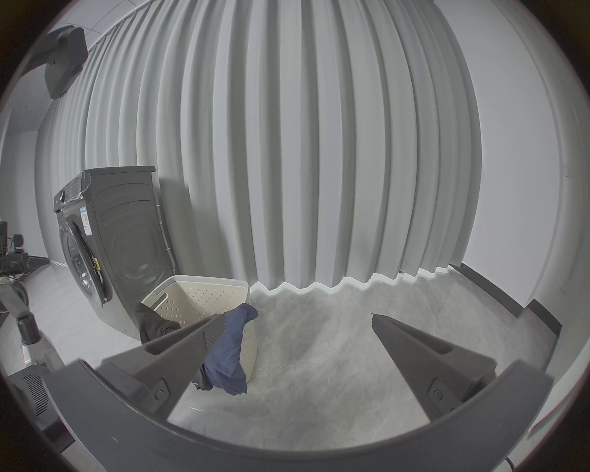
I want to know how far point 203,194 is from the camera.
Seen from the camera, point 203,194 lies at a depth of 834 millimetres.

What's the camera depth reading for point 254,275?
From the lens, point 254,275 is about 1040 millimetres away.

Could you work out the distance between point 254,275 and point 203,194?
Taking depth into account, point 254,275 and point 203,194 are 605 millimetres apart.

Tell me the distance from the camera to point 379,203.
From the lens, point 379,203 is about 837 millimetres away.

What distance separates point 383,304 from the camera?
The photo places point 383,304 at a depth of 855 millimetres.

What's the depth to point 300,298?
The camera sees point 300,298 at a depth of 967 millimetres.

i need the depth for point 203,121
Point 203,121 is at a depth of 708 millimetres.

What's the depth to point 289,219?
Point 289,219 lies at roughly 904 millimetres from the camera.

